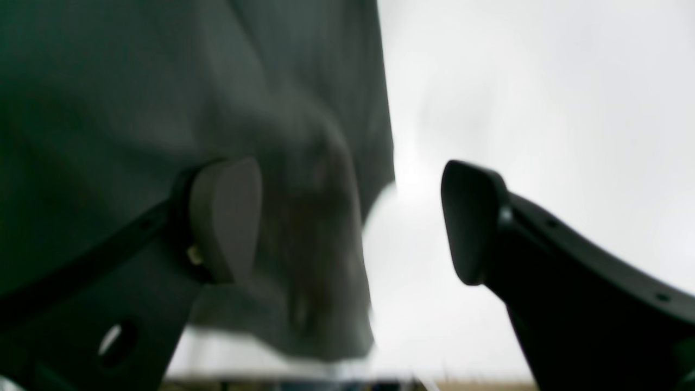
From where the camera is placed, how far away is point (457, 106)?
0.227 meters

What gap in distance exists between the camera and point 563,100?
0.759ft

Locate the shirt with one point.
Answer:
(163, 82)

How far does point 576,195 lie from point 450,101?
13.4cm

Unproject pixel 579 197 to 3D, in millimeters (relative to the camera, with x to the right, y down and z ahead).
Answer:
(192, 2, 245)

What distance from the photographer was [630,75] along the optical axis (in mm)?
229

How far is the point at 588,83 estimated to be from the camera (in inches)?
9.04

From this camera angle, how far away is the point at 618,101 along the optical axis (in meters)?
0.232

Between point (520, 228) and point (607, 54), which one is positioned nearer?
point (520, 228)

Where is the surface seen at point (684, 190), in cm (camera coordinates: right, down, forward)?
(28.2, -0.4, 24.5)

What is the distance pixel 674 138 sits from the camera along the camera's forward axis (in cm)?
23.7

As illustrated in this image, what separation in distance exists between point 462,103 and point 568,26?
0.322ft

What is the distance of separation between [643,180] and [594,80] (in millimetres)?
94

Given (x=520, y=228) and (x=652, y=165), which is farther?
(x=652, y=165)

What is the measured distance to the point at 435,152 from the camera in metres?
0.227

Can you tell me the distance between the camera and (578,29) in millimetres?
223
